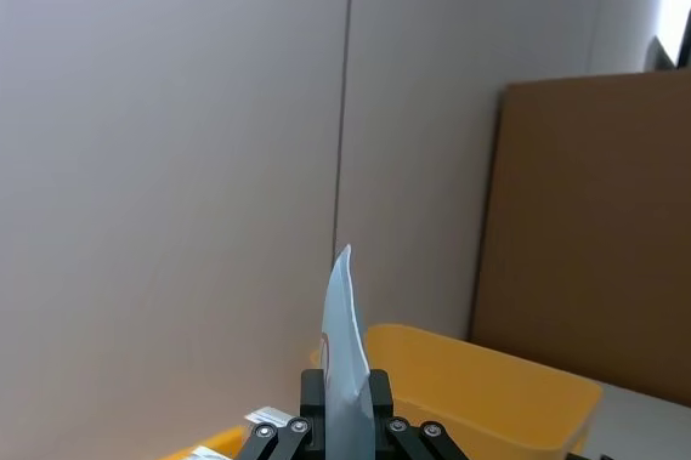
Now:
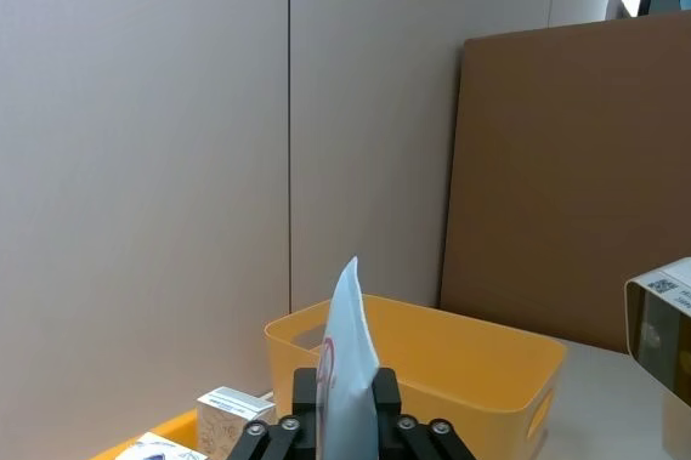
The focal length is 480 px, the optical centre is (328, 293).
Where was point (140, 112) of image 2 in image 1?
[208, 148]
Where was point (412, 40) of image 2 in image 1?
[455, 86]
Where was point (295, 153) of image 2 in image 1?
[342, 189]
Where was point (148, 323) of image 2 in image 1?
[200, 342]
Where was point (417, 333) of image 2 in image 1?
[451, 366]
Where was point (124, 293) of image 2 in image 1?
[181, 312]
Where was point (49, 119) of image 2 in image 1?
[131, 154]
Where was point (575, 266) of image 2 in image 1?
[609, 308]
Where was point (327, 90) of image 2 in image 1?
[374, 131]
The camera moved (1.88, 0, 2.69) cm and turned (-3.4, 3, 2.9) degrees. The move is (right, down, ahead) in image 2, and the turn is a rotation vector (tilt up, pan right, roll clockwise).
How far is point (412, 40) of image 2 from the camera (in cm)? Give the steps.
Match in image 1: (455, 86)
Lens distortion: small
With the camera's turn undone = (455, 86) rotated by (3.4, -3, -2.9) degrees = (420, 48)
Shift in x = 420 − 412 = 8 px, too small to triangulate
Depth ≈ 73.9 cm
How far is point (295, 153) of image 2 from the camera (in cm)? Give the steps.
Match in image 1: (342, 189)
Lens distortion: small
With the camera's turn undone = (342, 189) rotated by (3.4, -3, -2.9) degrees = (311, 159)
Shift in x = 311 − 295 = 16 px
Pixels from centre = 311 − 328 = -17 px
Depth = (focal length × move right − pixels from centre × move ahead) ÷ shift = (480 × 1.88 − (-17) × 2.69) ÷ 16 = (902.4 − (-45.73)) ÷ 16 = 948.13 ÷ 16 = 59.3 cm
